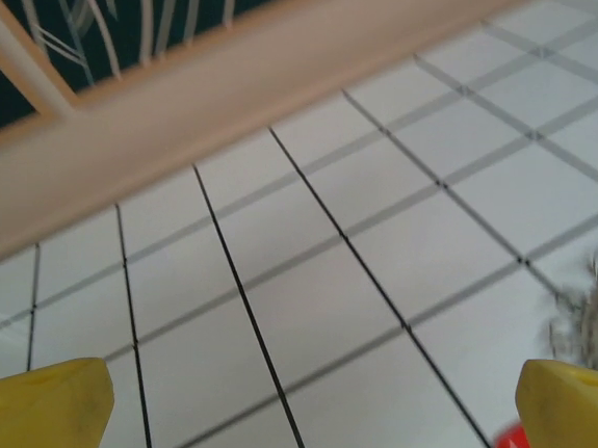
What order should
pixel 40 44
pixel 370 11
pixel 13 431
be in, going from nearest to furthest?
pixel 13 431
pixel 40 44
pixel 370 11

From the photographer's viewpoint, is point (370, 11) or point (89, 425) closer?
point (89, 425)

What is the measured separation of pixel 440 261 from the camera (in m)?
0.317

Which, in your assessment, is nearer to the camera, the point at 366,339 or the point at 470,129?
the point at 366,339

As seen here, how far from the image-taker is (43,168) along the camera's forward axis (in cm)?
47.3

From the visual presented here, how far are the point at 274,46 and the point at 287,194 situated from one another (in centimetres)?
19.0

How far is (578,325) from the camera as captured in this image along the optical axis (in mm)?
257

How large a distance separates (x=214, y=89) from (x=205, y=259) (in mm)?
216

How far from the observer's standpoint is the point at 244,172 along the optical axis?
456 millimetres

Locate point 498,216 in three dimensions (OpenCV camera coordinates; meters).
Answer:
(0.161, -0.006, 0.327)

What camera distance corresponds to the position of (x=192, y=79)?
470 millimetres

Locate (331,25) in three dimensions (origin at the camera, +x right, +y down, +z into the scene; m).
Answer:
(0.038, -0.235, 0.488)

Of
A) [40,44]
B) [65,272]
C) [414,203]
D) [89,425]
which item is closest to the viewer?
[89,425]

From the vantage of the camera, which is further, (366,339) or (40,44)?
(40,44)

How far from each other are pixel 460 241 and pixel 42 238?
0.459m

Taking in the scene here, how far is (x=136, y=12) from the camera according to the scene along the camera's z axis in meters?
0.410

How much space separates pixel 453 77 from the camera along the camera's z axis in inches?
18.13

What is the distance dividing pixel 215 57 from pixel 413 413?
0.406m

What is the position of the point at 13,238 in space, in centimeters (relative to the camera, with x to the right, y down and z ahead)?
(-35.0, 1.8, 50.6)

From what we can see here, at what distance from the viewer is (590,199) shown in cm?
31.4

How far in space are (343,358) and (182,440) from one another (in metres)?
0.126

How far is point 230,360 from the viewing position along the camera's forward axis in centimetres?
31.3

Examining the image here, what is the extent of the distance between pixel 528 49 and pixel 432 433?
42.6cm
